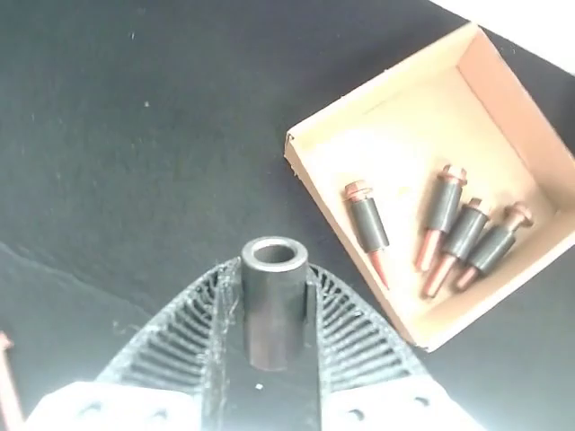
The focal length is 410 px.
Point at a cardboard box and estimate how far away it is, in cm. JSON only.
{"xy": [395, 135], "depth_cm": 30.3}
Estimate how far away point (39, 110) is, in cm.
29.9
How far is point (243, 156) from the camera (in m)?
0.30
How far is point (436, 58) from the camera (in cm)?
28.3
